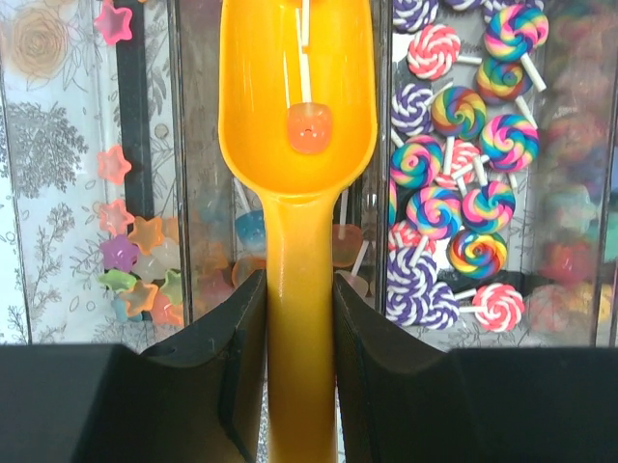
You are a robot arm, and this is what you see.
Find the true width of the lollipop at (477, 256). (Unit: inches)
1.1 in.
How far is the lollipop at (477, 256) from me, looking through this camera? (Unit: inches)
7.4 in.
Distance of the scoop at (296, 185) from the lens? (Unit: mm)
134 mm.
